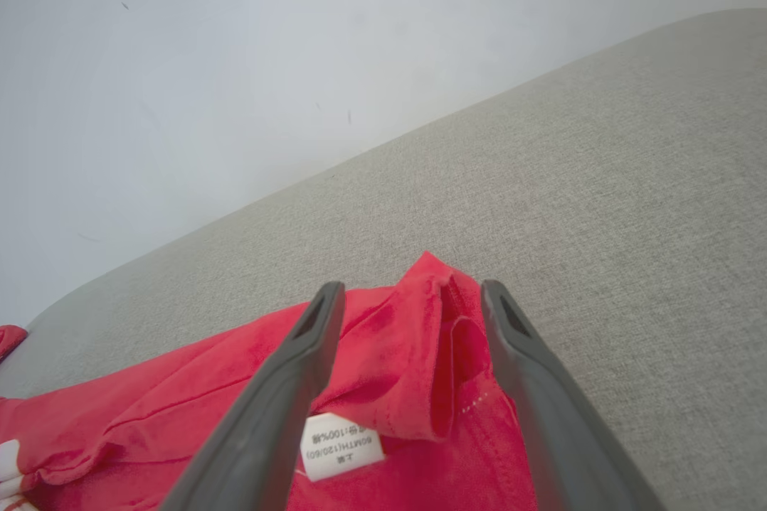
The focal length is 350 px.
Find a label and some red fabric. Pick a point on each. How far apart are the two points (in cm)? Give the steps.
Label: at (341, 445), depth ≈ 11.8 cm
Red fabric: at (87, 472), depth ≈ 18.8 cm
Offset in the image plane ≈ 17.3 cm
Depth offset = 18.8 − 11.8 = 7.0 cm
Straight-line distance = √(offset in the image plane² + depth offset²) = √(17.3² + 7.0²) = 18.7 cm
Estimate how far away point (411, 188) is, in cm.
24.6
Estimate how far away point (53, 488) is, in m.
0.194
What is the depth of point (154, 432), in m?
0.172
